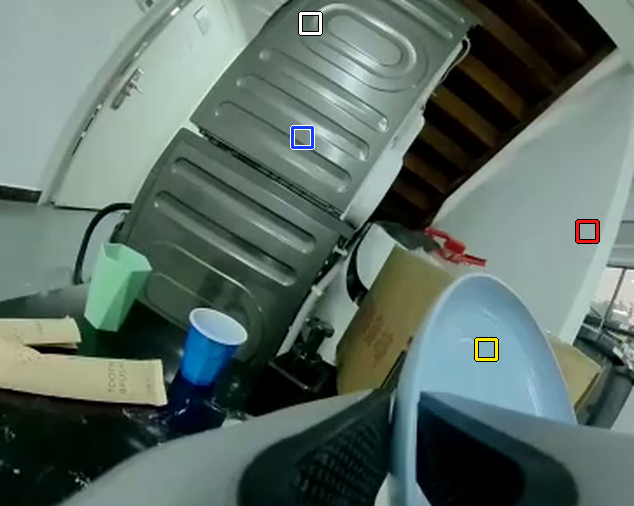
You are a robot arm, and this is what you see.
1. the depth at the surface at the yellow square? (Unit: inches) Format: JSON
{"answer_in": 5.7}
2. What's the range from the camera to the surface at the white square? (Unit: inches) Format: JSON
{"answer_in": 24.1}
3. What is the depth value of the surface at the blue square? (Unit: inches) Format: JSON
{"answer_in": 25.1}
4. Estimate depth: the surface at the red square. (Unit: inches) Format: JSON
{"answer_in": 25.8}
